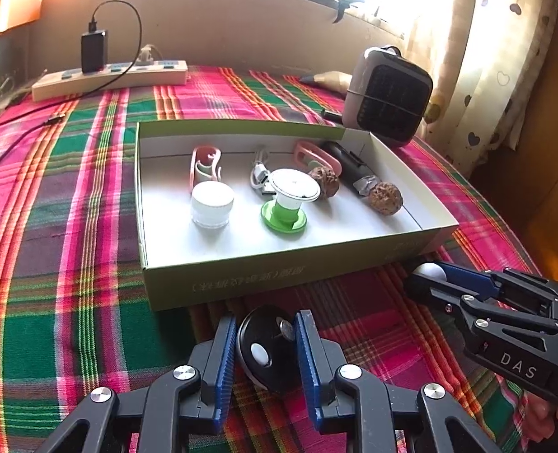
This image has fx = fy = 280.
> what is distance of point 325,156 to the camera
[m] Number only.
0.256
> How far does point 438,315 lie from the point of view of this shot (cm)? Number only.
17.6
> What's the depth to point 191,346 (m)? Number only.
0.121
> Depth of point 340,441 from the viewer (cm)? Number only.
10.2
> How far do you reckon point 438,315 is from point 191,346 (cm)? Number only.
17.1
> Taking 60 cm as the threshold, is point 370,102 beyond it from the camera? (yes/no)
No
